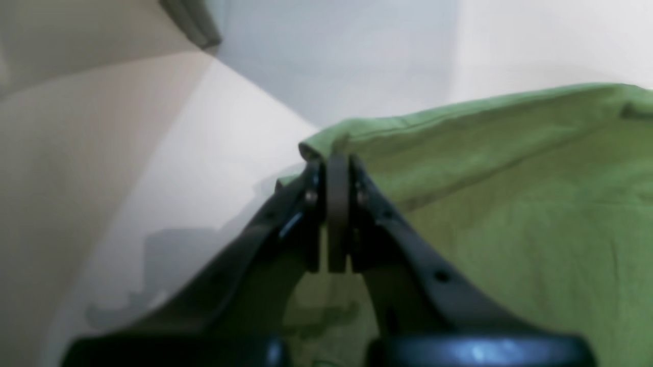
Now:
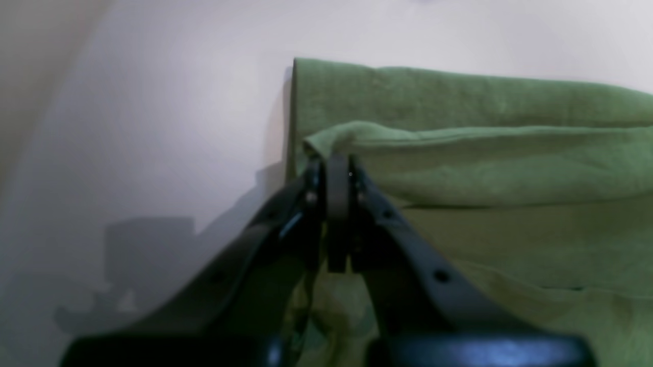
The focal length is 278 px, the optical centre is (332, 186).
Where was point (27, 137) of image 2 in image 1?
[62, 297]
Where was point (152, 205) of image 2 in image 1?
hidden
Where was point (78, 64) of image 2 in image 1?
[103, 237]
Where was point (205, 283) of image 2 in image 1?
on the gripper
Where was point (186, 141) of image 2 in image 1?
hidden
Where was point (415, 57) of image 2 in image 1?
hidden
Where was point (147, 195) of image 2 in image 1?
hidden
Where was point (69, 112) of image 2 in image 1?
[94, 276]
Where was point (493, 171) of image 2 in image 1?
hidden
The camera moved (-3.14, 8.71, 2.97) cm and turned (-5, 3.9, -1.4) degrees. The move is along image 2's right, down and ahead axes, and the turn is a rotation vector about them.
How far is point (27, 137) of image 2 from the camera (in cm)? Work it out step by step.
In image 1: (62, 297)
Lens distortion: too large to triangulate
Depth by eye ~ 15.9 cm
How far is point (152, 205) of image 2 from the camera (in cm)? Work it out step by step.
In image 1: hidden, so can't triangulate
Depth by eye ~ 16.5 cm
